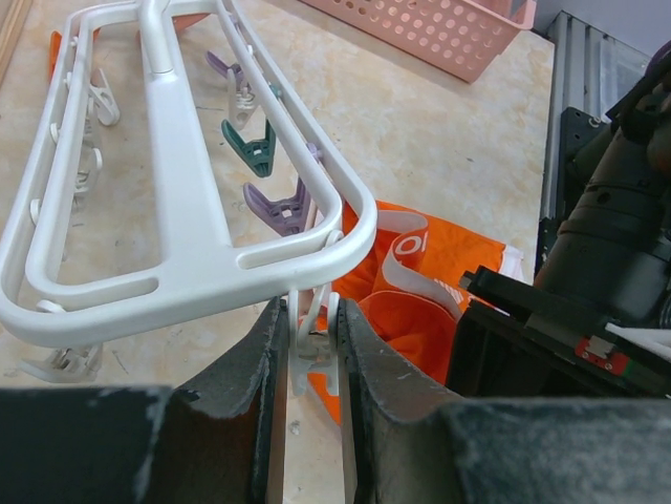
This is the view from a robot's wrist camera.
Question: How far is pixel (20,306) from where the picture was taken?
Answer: ~14.2 centimeters.

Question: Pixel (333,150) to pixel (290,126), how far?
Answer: ~3.1 centimeters.

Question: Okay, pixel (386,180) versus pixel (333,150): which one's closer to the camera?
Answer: Pixel (333,150).

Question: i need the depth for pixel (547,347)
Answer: ~20.0 centimeters.

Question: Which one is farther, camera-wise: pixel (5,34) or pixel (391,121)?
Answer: Pixel (391,121).

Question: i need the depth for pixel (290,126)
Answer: ~20.8 centimeters.

